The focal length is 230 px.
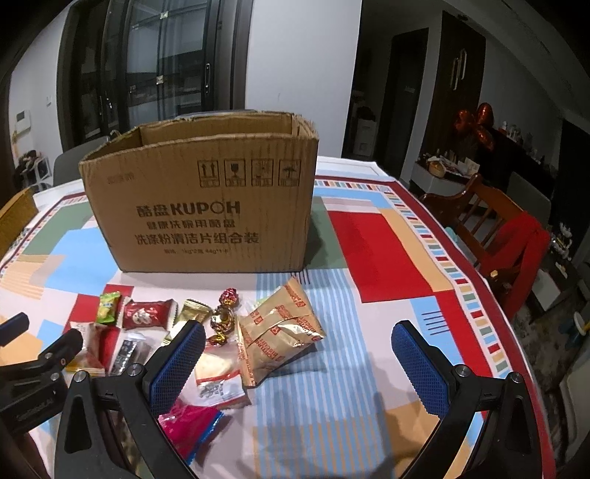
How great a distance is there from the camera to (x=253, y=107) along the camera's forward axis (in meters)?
1.053

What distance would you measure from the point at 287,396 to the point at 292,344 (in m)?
0.047

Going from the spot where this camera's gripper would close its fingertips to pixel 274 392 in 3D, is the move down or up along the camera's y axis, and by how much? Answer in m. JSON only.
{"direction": "down", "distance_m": 0.072}

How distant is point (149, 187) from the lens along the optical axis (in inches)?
6.20

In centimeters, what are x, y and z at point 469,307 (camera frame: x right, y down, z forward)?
(21.9, 6.8, 22.4)

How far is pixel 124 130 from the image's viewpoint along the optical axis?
106.7 cm

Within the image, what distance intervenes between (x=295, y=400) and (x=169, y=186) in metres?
0.199

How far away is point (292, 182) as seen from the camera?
0.573 feet

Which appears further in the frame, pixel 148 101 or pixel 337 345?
pixel 148 101

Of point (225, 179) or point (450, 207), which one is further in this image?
point (450, 207)

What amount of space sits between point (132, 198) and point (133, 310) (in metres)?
0.104

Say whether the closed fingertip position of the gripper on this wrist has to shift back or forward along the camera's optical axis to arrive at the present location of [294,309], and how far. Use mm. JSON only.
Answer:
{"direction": "forward", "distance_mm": 34}

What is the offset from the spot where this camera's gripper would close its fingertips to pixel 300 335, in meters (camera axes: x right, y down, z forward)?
(0.000, 0.019, 0.019)

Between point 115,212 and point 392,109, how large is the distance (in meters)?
3.334

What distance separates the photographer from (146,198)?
16.4 centimetres

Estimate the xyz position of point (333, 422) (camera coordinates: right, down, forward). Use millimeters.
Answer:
(26, 128, 136)

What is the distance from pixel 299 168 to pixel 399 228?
0.244m

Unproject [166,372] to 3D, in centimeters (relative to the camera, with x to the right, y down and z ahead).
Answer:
(-4.8, 4.4, 6.5)

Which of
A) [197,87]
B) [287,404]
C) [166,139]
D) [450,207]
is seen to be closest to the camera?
[287,404]

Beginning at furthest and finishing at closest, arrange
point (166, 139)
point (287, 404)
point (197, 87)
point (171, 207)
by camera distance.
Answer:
point (197, 87), point (166, 139), point (171, 207), point (287, 404)

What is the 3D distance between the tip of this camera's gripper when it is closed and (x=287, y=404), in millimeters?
81

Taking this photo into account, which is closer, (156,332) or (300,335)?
(300,335)

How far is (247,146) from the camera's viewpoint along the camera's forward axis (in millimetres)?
150

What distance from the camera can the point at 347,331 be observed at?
0.200m

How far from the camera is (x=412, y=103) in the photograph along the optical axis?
6.491ft

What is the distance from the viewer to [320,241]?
0.984ft

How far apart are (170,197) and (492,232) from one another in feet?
2.457
